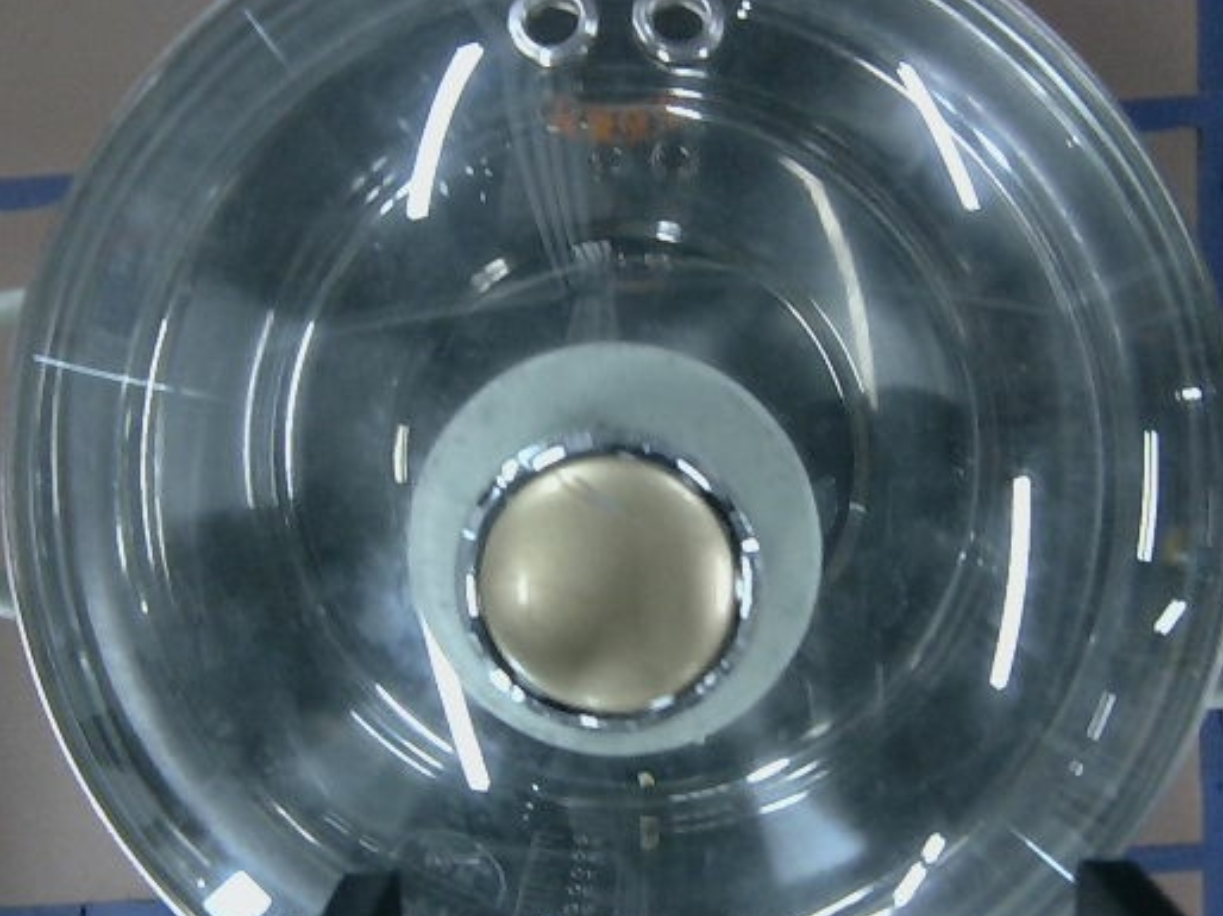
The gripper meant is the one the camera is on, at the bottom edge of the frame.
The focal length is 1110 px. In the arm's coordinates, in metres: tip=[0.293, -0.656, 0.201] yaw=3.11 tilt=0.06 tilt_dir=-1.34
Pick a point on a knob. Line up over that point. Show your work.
Knob: pixel (610, 584)
Spot straight below the gripper: (698, 633)
Error right in the image ≈ -0.016 m
Error up in the image ≈ 0.045 m
Image right, in the arm's axes = (cos(yaw), sin(yaw)) = (cos(3.11), sin(3.11)) = (-1.000, 0.032)
Image up, in the arm's axes = (-sin(yaw), cos(yaw)) = (-0.032, -1.000)
Move = error right × image right + error up × image up = -0.016 × (-1.000, 0.032) + 0.045 × (-0.032, -1.000) = (0.015, -0.046) m
Target = tip + move = (0.293, -0.656) + (0.015, -0.046) = (0.308, -0.702) m
Distance to move = √(0.015² + (-0.046)²) = 0.048 m
Lined up already (within 0.02 m)? 0.048 ≥ 0.02, so no
